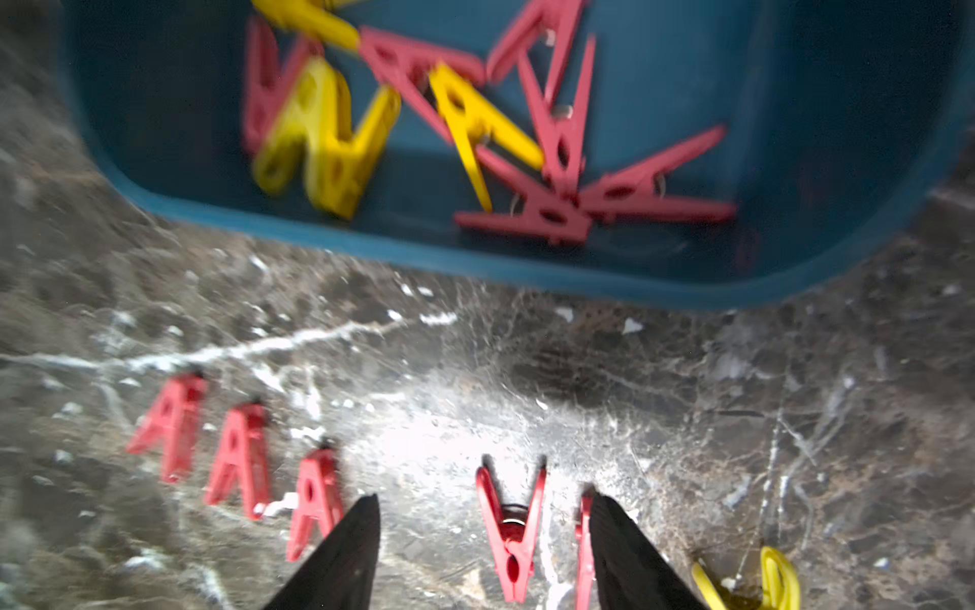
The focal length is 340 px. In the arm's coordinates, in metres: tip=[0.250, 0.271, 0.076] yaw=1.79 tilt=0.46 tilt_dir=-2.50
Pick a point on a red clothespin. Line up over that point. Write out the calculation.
Red clothespin: pixel (511, 540)
Spot straight below the gripper: (511, 423)
Offset right in the picture: about 0.001 m
Offset up in the picture: about -0.046 m
Picture right, in the arm's axes = (cos(yaw), sin(yaw)) = (cos(1.79), sin(1.79)) = (-0.217, 0.976)
Picture up, in the arm's axes = (-sin(yaw), cos(yaw)) = (-0.976, -0.217)
Move = offset right * picture right + offset up * picture up = 0.001 * (-0.217, 0.976) + (-0.046) * (-0.976, -0.217) = (0.045, 0.011) m
New position = tip + move = (0.250, 0.271) + (0.045, 0.011) = (0.295, 0.282) m
Distance to move = sqrt(0.045^2 + 0.011^2) = 0.046 m
Already lined up (within 0.02 m)? 0.046 >= 0.02, so no
